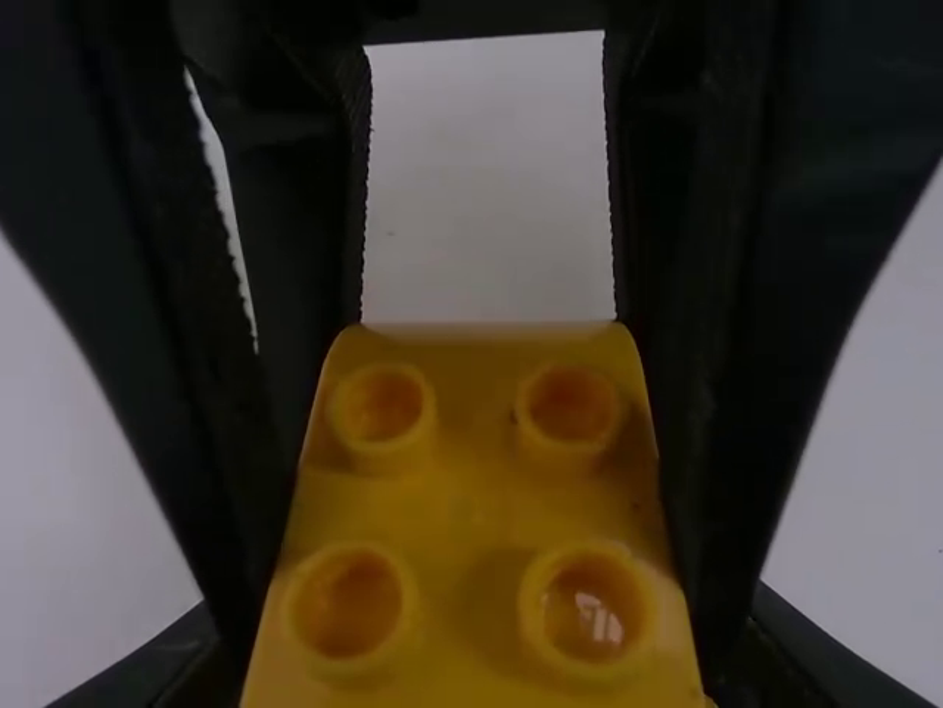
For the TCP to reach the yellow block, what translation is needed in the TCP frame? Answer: Left by 0.1 centimeters, up by 3.0 centimeters and back by 2.8 centimeters
